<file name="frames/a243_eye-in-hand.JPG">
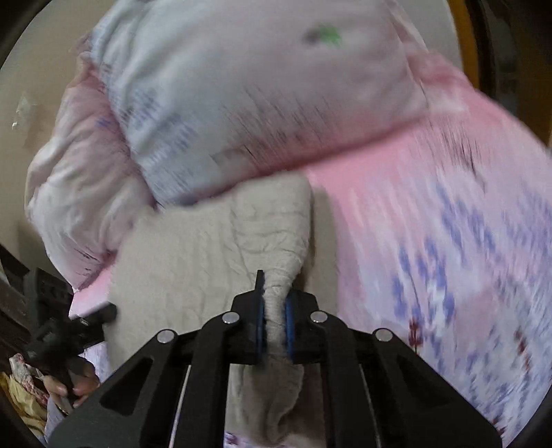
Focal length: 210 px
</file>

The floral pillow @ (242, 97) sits 16.7 cm from the camera.
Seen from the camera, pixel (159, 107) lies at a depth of 17.9 cm.
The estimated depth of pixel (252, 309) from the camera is 8.8 cm.
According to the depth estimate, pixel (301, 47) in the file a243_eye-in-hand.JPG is 13.4 cm from the camera.
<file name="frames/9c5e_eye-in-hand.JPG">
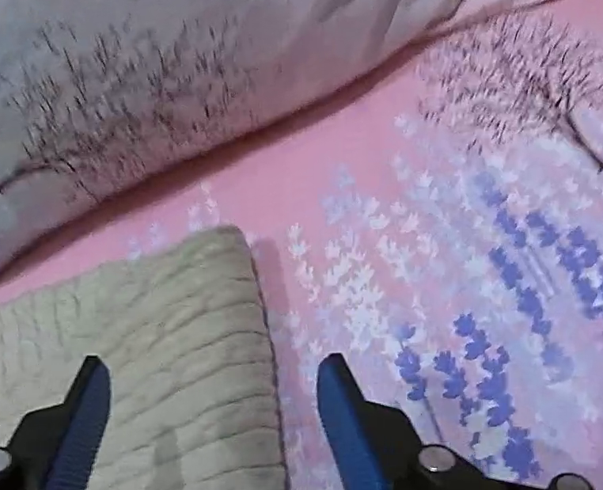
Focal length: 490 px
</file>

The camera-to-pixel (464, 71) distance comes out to 22.0 cm.
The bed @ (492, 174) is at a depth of 18.4 cm.
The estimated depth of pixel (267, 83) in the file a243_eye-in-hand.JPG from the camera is 15.8 cm.
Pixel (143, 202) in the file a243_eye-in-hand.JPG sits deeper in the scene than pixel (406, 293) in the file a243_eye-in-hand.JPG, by 18.2 cm.
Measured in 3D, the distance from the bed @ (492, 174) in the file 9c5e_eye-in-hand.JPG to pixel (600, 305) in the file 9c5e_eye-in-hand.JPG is 6.8 cm.
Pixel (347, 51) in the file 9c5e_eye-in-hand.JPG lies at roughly 21.6 cm from the camera.
